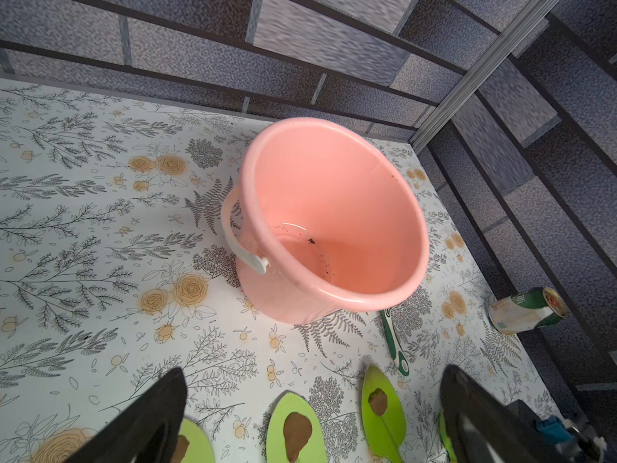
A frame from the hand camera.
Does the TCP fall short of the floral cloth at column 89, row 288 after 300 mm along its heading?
no
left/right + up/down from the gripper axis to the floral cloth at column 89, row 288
left: 248 mm, then down: 98 mm
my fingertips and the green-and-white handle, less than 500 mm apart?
yes
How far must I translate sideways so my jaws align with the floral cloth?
left: 248 mm
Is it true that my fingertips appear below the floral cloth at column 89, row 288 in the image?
yes
